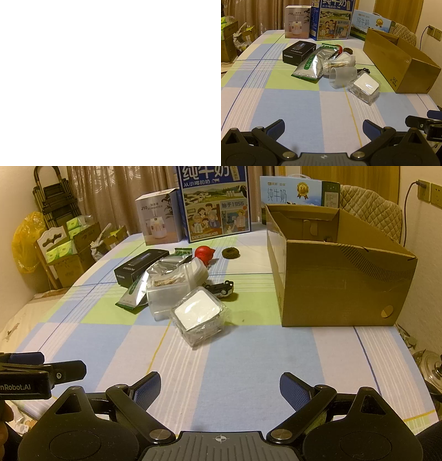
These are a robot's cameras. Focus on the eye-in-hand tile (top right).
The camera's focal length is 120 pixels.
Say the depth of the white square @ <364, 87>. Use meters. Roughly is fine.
0.29 meters
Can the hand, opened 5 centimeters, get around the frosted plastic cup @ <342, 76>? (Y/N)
N
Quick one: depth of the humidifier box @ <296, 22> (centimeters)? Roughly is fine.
53 centimeters
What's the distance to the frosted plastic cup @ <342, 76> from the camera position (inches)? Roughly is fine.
12 inches
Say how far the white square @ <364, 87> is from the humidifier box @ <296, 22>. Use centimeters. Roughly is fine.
49 centimeters
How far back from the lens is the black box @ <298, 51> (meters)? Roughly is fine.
0.38 meters
